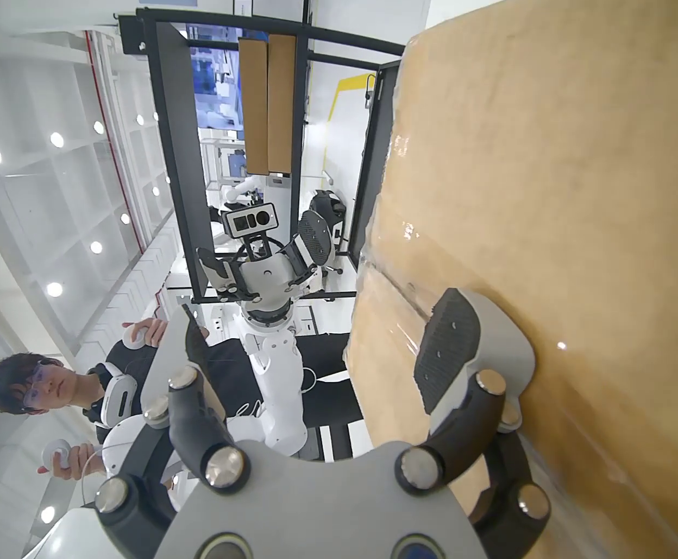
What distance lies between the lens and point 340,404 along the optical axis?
0.865m

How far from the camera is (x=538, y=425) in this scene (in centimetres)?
8.6

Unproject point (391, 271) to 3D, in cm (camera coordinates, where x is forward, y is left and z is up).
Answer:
(16.1, -3.2, 0.3)

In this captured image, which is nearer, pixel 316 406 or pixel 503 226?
pixel 503 226

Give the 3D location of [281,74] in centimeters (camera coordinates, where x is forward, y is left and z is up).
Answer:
(59.1, 13.5, 47.4)

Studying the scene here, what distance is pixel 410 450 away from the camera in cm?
5.7

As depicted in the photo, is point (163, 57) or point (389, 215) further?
point (163, 57)

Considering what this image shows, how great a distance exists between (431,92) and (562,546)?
0.180 meters

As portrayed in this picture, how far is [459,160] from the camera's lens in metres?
0.107

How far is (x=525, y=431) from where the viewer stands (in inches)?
3.41

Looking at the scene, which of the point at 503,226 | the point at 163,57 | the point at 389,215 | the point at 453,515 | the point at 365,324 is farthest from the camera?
the point at 163,57

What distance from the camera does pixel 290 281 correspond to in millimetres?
286

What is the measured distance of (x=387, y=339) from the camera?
17.5 centimetres

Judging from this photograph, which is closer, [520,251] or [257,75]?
[520,251]

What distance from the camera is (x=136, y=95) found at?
409.0cm

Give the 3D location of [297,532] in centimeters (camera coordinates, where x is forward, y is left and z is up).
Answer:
(4.9, 0.8, -4.9)

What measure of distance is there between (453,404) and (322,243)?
0.207m

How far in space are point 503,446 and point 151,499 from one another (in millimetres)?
94

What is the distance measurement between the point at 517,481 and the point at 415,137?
0.138 metres

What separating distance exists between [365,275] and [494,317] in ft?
0.378

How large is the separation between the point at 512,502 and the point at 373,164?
35.49 inches

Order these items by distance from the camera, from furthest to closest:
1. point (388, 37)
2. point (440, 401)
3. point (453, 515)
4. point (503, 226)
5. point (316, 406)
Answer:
point (388, 37) → point (316, 406) → point (503, 226) → point (440, 401) → point (453, 515)

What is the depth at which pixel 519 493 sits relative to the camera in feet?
0.206
